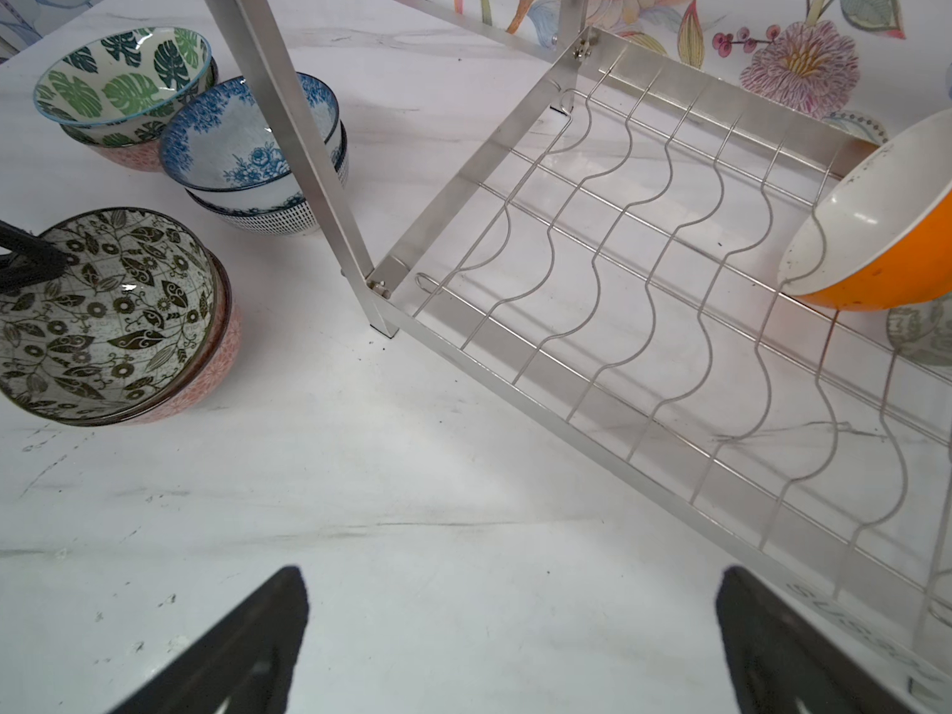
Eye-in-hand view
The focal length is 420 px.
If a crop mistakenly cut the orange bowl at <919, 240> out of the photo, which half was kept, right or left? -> left
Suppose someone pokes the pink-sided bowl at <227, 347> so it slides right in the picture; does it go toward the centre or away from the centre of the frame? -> toward the centre
